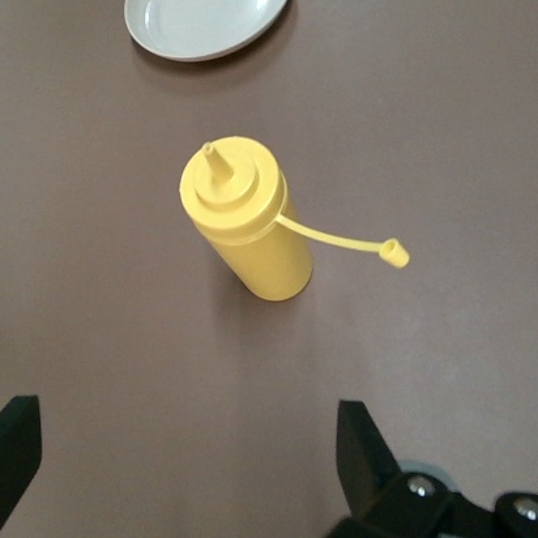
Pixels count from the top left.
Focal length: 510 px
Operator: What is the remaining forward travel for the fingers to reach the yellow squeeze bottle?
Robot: 130 millimeters
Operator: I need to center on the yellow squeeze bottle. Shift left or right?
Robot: right
